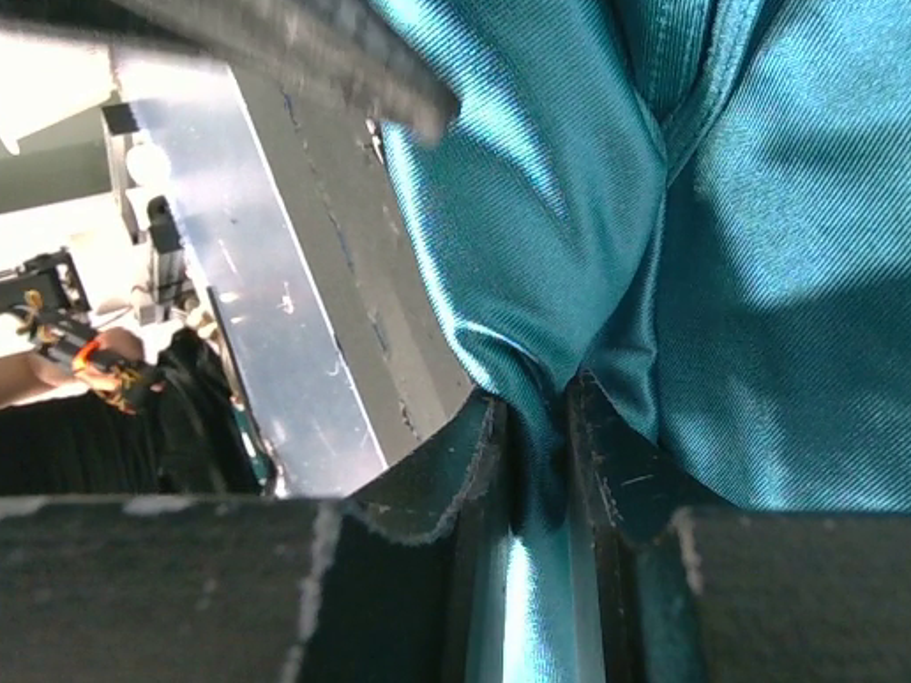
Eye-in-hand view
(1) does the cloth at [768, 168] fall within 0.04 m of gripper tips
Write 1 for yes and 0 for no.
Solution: 0
